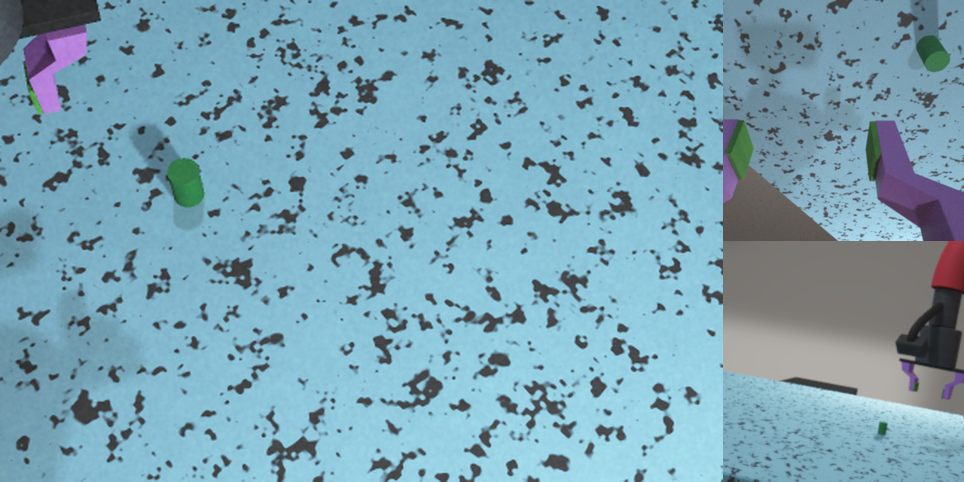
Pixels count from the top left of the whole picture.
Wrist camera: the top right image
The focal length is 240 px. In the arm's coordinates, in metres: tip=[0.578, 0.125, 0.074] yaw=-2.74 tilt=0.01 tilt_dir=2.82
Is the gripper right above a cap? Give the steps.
Cap: at (932, 54)
Spot straight below the gripper: (818, 35)
Gap right in the image ≈ 0.072 m
Gap up in the image ≈ -0.001 m
Image right, in the arm's axes = (cos(yaw), sin(yaw)) = (cos(-2.74), sin(-2.74)) = (-0.920, -0.391)
Image up, in the arm's axes = (-sin(yaw), cos(yaw)) = (0.391, -0.920)
Move = gap right × image right + gap up × image up = 0.072 × (-0.920, -0.391) + (-0.001) × (0.391, -0.920) = (-0.067, -0.027) m
New position = tip + move = (0.578, 0.125) + (-0.067, -0.027) = (0.511, 0.098) m
Length of the move = √((-0.067)² + (-0.027)²) = 0.072 m
Lined up (within 0.02 m)? 0.072 ≥ 0.02, so no
